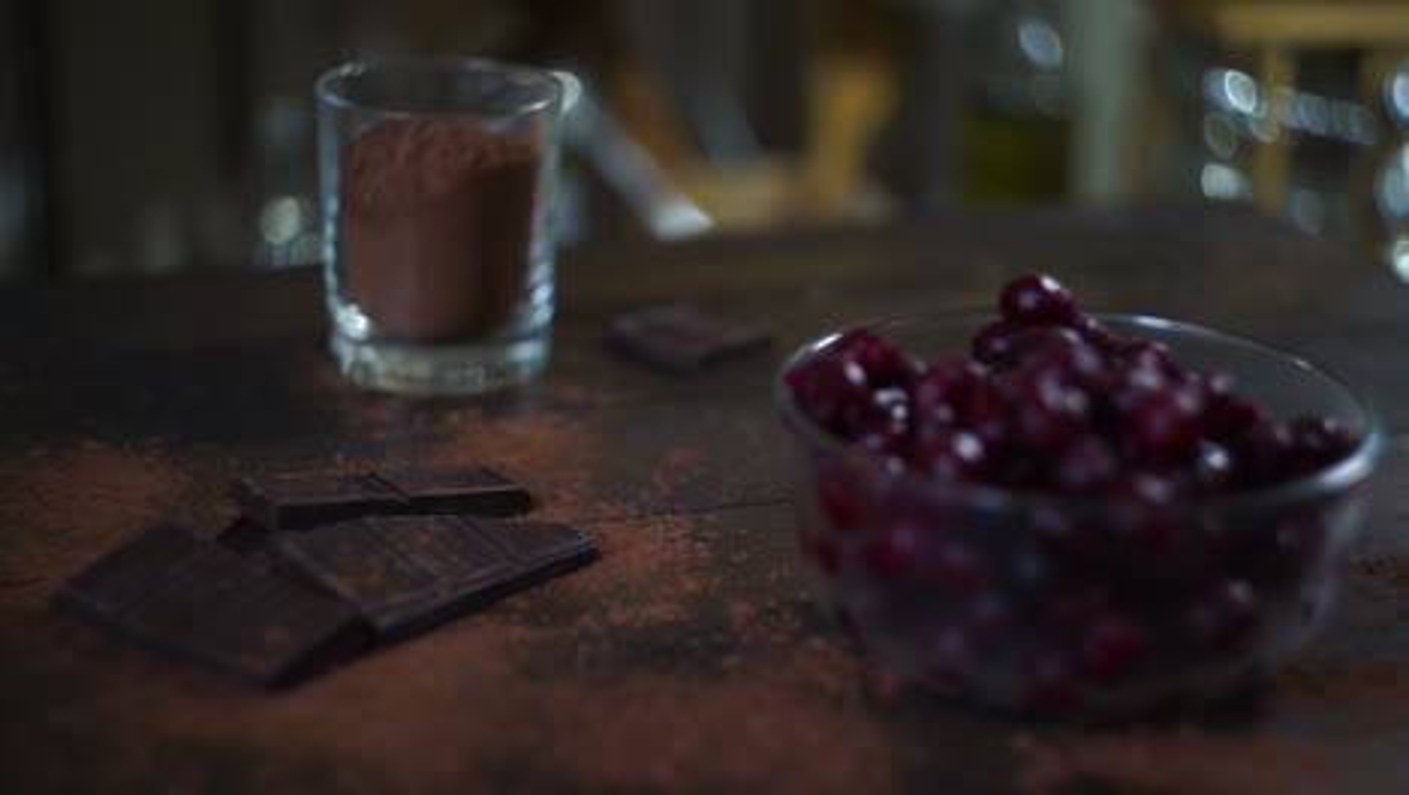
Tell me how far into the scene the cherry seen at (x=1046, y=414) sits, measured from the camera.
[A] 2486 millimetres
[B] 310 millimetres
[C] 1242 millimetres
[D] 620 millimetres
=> D
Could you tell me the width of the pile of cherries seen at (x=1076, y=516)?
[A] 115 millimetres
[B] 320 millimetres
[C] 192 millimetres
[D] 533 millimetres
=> A
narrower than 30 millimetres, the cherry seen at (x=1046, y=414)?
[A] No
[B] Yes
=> B
